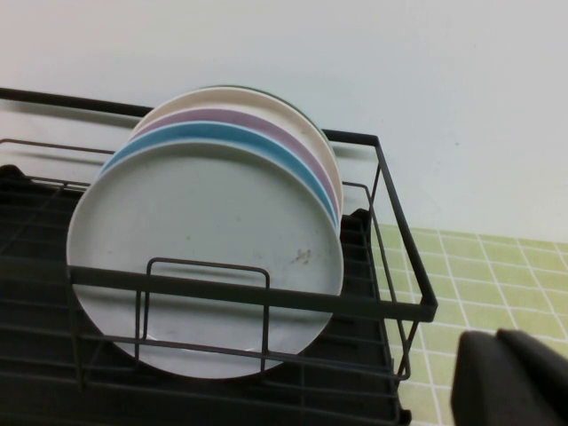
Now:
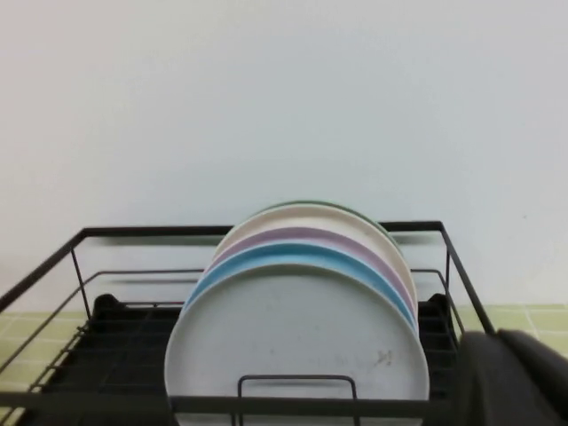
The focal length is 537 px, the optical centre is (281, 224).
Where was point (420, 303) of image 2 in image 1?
[343, 215]
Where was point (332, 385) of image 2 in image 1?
[246, 278]
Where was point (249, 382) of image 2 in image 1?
[159, 265]
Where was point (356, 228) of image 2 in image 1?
[293, 123]
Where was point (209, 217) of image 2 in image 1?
[136, 96]
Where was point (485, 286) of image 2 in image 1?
[406, 208]
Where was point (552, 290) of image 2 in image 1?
[467, 220]
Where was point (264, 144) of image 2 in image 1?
[205, 21]
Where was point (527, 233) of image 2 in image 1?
[456, 161]
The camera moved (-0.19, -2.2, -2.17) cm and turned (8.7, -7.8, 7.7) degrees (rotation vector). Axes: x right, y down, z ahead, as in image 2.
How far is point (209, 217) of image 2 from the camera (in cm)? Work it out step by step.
In image 1: (136, 96)
Lens distortion: small
Corrected for the turn = (136, 96) rotated by (-8.7, 7.8, -7.7) degrees = (205, 197)
Shift in y = 197 - 217 = -20 px
Pixels from centre = 197 - 224 = -27 px
Depth = (focal length × move down - pixels from centre × move ahead) / shift = (537 × (-2.2) - (-27) × (-2.17)) / (-20) = (-1181.4 - 58.59) / (-20) = -1239.99 / (-20) = 62.0 cm
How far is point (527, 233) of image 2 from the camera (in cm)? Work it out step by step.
In image 1: (456, 161)
Lens distortion: small
Corrected for the turn = (456, 161) rotated by (-8.7, 7.8, -7.7) degrees = (534, 213)
Shift in y = 213 - 233 = -20 px
Pixels from centre = 213 - 224 = -11 px
Depth = (focal length × move down - pixels from centre × move ahead) / shift = (537 × (-2.2) - (-11) × (-2.17)) / (-20) = (-1181.4 - 23.87) / (-20) = -1205.27 / (-20) = 60.3 cm
